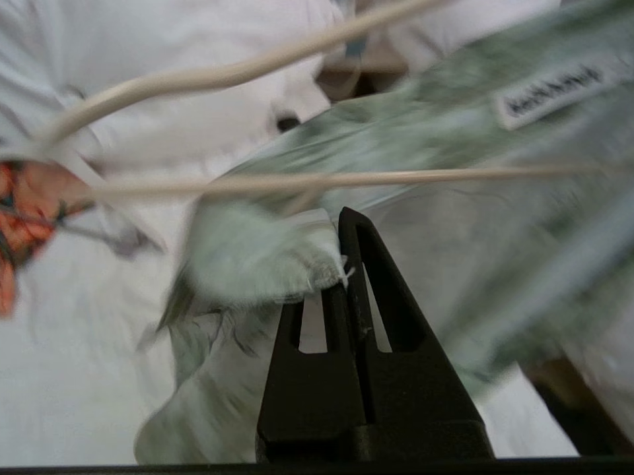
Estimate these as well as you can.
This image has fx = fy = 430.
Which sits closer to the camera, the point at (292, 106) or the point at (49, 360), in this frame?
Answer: point at (49, 360)
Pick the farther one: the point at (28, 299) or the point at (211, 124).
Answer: point at (211, 124)
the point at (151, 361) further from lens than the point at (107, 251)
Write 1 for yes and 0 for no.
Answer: 0
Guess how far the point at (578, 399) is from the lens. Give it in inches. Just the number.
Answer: 51.8
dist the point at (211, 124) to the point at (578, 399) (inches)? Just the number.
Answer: 51.8
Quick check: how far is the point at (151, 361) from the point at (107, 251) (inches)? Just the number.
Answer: 8.2
